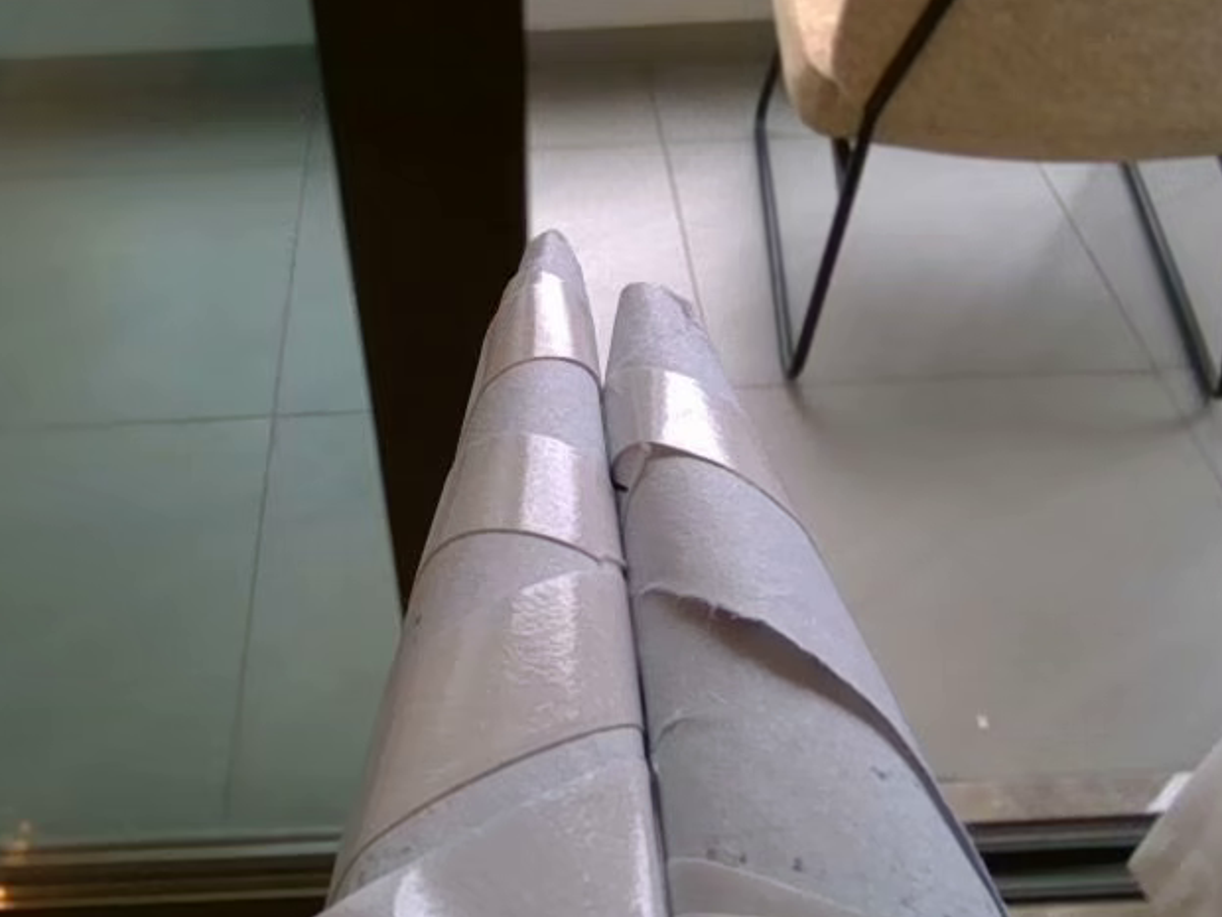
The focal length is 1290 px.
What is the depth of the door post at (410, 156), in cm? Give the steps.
Actual size ≈ 8.4 cm
Endpoints: (336, 160), (525, 151)
Size in the image = sqrt((525 - 336)^2 + (160 - 151)^2) = 189 px
Distance = focal length * actual size / size in the image = 1290 * 8.4 / 189 = 57.3 cm
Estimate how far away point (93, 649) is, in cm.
88.3
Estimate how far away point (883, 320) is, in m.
1.80
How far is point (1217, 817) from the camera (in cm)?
105.0
